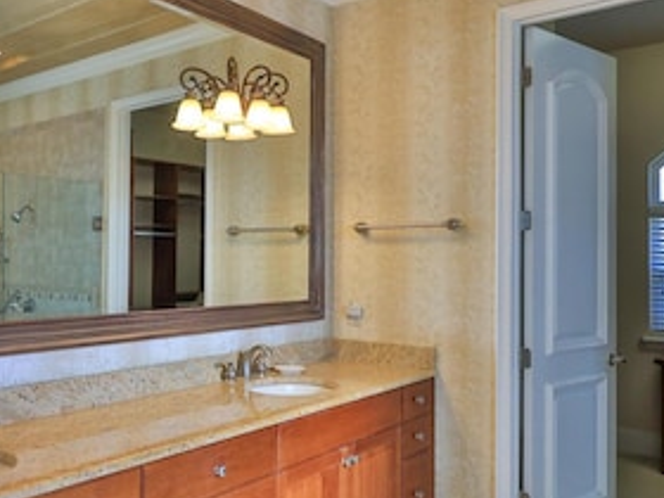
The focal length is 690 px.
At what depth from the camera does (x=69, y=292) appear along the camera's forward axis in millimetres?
2097

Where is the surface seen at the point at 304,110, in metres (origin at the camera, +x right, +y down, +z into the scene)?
(-0.14, -0.64, 3.24)

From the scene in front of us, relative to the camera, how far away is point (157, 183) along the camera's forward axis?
2526 mm

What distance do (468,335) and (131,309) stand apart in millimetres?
1497

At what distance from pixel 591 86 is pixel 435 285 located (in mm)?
1193

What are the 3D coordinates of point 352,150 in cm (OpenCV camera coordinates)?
(7, -47, 338)

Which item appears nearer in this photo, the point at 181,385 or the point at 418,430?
the point at 181,385

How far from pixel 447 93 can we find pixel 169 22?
129 cm

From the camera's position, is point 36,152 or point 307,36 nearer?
point 36,152

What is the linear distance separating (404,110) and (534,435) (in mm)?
1508

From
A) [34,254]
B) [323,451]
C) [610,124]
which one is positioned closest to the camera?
[34,254]

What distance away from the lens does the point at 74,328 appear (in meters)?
2.07

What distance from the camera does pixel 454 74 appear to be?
317cm

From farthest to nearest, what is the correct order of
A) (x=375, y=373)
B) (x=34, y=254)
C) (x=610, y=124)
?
1. (x=610, y=124)
2. (x=375, y=373)
3. (x=34, y=254)

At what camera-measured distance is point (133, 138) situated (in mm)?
2421

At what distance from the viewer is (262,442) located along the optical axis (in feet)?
6.77

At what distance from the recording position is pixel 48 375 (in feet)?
6.45

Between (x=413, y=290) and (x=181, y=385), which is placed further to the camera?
(x=413, y=290)

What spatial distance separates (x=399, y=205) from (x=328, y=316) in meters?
0.62

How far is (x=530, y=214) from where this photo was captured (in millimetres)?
3122

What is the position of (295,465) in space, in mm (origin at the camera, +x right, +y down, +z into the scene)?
(-128, 695, 2224)

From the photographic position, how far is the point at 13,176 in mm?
1925

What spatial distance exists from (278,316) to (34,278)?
126 cm
